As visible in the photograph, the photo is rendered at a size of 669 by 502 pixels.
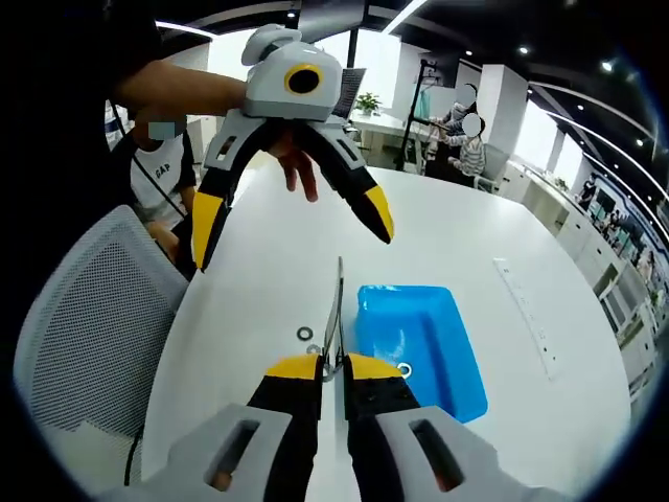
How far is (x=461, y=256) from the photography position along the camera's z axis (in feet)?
1.31

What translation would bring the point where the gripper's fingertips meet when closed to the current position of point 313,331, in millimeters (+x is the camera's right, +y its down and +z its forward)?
(-31, 29, 129)

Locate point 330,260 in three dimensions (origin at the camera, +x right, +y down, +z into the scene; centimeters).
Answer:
(-0.8, 0.8, 35.0)

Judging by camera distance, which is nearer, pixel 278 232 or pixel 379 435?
pixel 379 435

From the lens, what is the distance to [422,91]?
134.6cm

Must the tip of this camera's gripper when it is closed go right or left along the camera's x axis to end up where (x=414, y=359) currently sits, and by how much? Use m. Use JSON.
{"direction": "right", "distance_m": 0.091}

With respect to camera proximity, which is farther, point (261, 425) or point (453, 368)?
point (453, 368)

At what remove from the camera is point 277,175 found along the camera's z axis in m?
0.58

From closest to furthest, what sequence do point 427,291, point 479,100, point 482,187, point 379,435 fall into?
point 379,435
point 427,291
point 482,187
point 479,100

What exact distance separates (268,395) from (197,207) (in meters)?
0.12

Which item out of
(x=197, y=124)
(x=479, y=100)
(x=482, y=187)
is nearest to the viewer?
(x=482, y=187)

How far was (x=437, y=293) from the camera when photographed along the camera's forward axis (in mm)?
259

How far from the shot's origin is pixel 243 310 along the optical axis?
261 mm

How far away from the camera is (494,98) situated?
2339mm

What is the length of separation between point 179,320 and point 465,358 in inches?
13.88

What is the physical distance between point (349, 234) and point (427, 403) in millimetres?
306

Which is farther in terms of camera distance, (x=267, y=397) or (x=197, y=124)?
(x=197, y=124)

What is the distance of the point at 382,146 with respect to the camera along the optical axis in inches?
99.88

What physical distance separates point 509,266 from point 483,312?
202 mm

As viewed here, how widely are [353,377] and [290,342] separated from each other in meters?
0.17

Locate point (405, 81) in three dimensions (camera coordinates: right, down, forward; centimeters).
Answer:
(127.3, -321.4, 298.1)

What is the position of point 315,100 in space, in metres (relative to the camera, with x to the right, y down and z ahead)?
(-0.016, -0.123, 0.144)

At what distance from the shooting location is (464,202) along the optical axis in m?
0.62

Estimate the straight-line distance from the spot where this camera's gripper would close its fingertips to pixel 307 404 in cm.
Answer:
6.4

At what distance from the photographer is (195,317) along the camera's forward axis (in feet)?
0.78

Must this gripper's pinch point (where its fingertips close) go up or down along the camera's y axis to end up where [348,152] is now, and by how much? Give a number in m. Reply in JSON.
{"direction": "up", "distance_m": 0.155}

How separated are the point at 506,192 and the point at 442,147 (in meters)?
1.49
